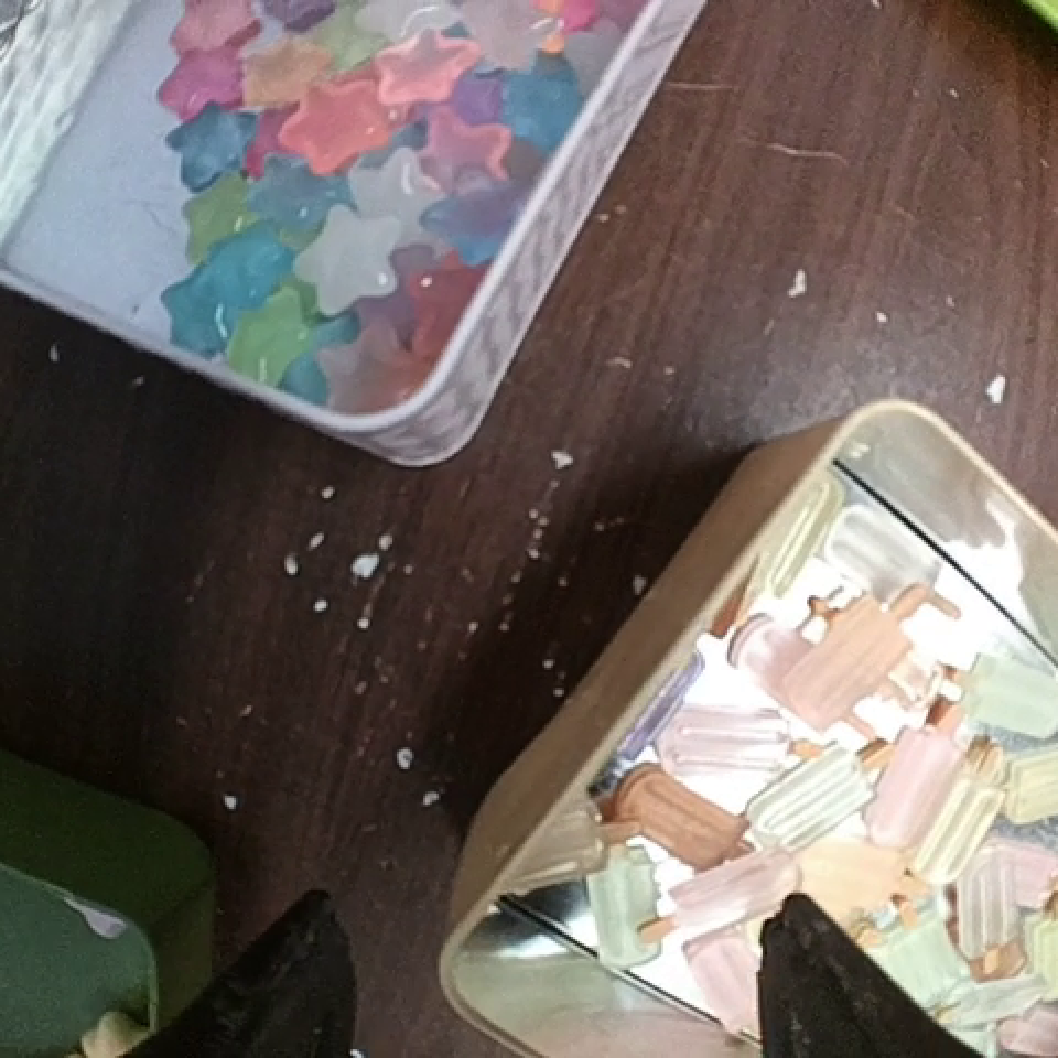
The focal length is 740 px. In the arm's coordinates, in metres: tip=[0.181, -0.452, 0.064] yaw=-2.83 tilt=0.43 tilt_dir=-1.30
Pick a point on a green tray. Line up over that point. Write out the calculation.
Green tray: at (7, 902)
Where the gripper would land: (550, 820)
Gap right in the picture ≈ -0.140 m
Gap up in the picture ≈ -0.039 m
Picture right, in the arm's axes = (cos(yaw), sin(yaw)) = (cos(-2.83), sin(-2.83)) = (-0.952, -0.307)
Picture up, in the arm's axes = (-sin(yaw), cos(yaw)) = (0.307, -0.952)
Move = gap right × picture right + gap up × picture up = -0.140 × (-0.952, -0.307) + (-0.039) × (0.307, -0.952) = (0.121, 0.080) m
New position = tip + move = (0.181, -0.452) + (0.121, 0.080) = (0.302, -0.372) m
Length of the move = √(0.121² + 0.080²) = 0.145 m
Lined up already (within 0.02 m)? 0.145 ≥ 0.02, so no
